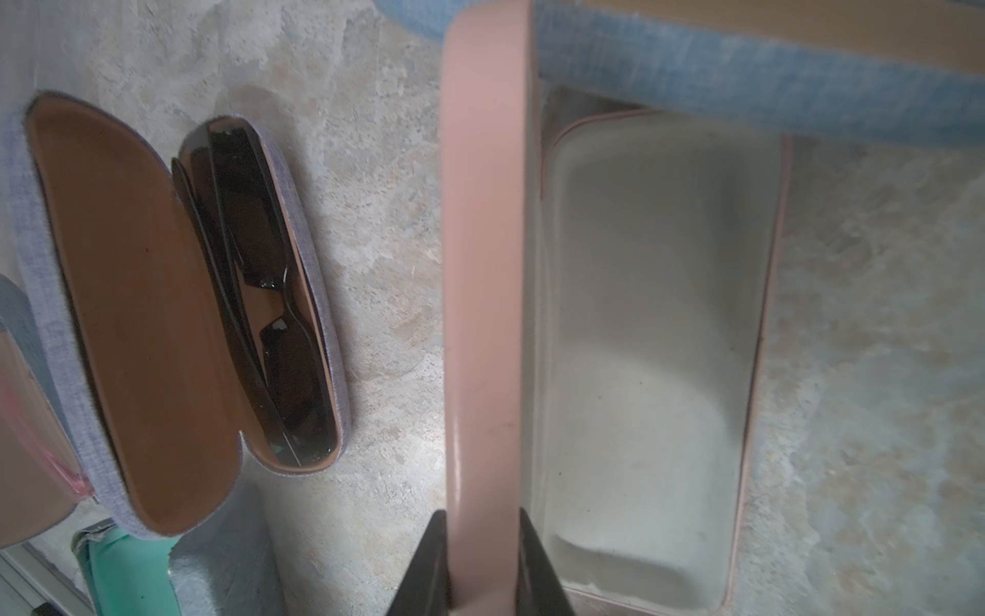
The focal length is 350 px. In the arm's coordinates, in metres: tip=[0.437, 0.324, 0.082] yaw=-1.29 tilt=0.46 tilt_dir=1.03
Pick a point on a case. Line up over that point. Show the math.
Case: at (610, 242)
Where the gripper would land: (527, 422)
Error right in the image ≈ 0.032 m
Error up in the image ≈ 0.073 m
Image right, in the arm's axes = (cos(yaw), sin(yaw)) = (cos(-1.29), sin(-1.29)) = (0.277, -0.961)
Image up, in the arm's axes = (-sin(yaw), cos(yaw)) = (0.961, 0.277)
Move = error right × image right + error up × image up = 0.032 × (0.277, -0.961) + 0.073 × (0.961, 0.277) = (0.079, -0.011) m
Goal = tip + move = (0.437, 0.324) + (0.079, -0.011) = (0.516, 0.313) m
Distance to move = √(0.079² + (-0.011)²) = 0.080 m
Lined up already (within 0.02 m)? 0.080 ≥ 0.02, so no
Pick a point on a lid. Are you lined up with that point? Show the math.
Lid: at (159, 411)
Where the gripper would land: (527, 422)
Error right in the image ≈ -0.136 m
Error up in the image ≈ 0.010 m
Image right, in the arm's axes = (cos(yaw), sin(yaw)) = (cos(-1.29), sin(-1.29)) = (0.277, -0.961)
Image up, in the arm's axes = (-sin(yaw), cos(yaw)) = (0.961, 0.277)
Move = error right × image right + error up × image up = -0.136 × (0.277, -0.961) + 0.010 × (0.961, 0.277) = (-0.028, 0.133) m
Goal = tip + move = (0.437, 0.324) + (-0.028, 0.133) = (0.409, 0.457) m
Distance to move = √((-0.028)² + 0.133²) = 0.136 m
Lined up (within 0.02 m)? 0.136 ≥ 0.02, so no
